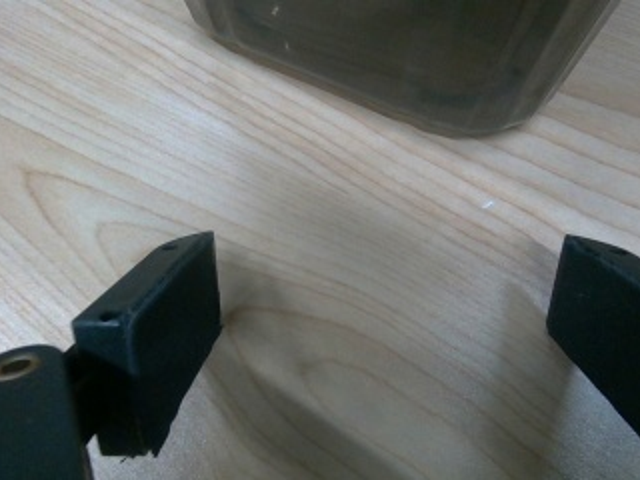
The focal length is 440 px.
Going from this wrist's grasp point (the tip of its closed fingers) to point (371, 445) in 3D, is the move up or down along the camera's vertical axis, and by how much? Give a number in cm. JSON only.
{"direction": "down", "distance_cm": 3.6}

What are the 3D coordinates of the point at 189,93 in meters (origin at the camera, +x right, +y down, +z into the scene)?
(-0.041, -0.046, 0.139)

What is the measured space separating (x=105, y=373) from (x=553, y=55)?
10.9cm

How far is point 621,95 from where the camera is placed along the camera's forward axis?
13.1 centimetres

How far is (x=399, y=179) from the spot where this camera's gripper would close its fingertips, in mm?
26

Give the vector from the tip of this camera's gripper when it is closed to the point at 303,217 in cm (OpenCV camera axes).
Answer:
(-1.9, -1.3, 0.4)

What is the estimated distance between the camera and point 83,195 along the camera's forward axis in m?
0.122

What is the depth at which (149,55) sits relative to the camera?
0.149 metres

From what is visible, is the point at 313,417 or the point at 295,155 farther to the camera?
the point at 295,155

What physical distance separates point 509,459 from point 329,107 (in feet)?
0.342

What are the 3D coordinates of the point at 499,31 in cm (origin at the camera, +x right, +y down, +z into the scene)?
(3.9, -4.5, 9.2)

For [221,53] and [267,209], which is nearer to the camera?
[267,209]

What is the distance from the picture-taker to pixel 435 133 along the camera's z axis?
4.99 inches

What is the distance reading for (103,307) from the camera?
0.065 metres

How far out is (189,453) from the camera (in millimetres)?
90

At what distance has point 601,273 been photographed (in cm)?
7.2

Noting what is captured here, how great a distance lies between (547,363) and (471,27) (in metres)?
0.077

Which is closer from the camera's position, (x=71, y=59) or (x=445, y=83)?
(x=445, y=83)

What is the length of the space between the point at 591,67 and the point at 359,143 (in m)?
0.083

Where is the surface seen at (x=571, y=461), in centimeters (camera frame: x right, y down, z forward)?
(5.1, 4.5, 8.5)

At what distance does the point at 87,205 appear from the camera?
0.121 m

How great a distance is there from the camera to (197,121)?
0.134 meters

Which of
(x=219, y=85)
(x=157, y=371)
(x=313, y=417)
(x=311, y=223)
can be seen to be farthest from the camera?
(x=219, y=85)

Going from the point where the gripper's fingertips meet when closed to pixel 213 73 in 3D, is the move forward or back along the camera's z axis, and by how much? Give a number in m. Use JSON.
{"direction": "forward", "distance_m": 0.031}

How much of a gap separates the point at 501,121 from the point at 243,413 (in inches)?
3.95

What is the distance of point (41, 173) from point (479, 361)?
0.419 feet

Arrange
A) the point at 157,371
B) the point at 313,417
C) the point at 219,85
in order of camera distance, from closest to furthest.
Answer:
1. the point at 157,371
2. the point at 313,417
3. the point at 219,85
